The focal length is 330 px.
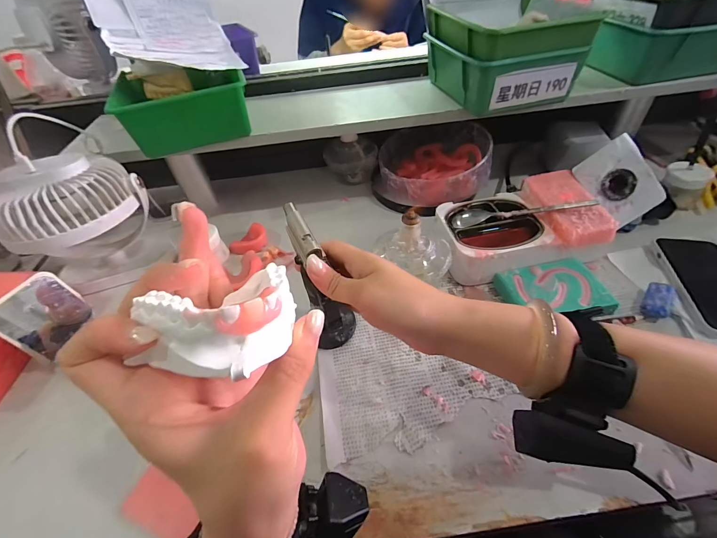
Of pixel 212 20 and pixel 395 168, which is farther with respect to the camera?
pixel 395 168

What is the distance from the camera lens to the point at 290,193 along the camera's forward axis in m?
0.614

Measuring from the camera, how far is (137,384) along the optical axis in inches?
5.65

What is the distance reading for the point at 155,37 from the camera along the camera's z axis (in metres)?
0.436

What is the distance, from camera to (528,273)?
15.75 inches

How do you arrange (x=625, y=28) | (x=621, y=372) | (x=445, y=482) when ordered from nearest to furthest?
(x=621, y=372)
(x=445, y=482)
(x=625, y=28)

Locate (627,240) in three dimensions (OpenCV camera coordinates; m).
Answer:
(0.387, -0.041, 0.469)

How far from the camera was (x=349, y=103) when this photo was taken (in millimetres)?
502

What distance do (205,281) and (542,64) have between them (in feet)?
1.490

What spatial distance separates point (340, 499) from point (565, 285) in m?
0.333

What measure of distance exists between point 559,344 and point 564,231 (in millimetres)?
221

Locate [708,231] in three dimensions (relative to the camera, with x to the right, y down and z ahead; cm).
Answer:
(49.4, -5.3, 45.8)

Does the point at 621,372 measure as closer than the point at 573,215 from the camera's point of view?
Yes

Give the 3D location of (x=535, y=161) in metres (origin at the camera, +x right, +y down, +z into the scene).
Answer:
(0.324, -0.198, 0.599)

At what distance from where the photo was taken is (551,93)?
0.430m

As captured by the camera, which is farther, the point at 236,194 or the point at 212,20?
the point at 236,194

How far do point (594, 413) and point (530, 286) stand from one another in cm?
18.8

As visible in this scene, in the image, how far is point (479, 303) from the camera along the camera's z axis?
23.2 cm

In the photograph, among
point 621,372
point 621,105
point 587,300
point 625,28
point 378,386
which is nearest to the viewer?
point 621,372

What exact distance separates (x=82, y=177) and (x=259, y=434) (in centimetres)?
39.4

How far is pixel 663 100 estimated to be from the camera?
2.238 ft

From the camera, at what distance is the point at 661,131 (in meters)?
0.694

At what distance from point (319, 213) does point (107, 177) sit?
27.9 cm
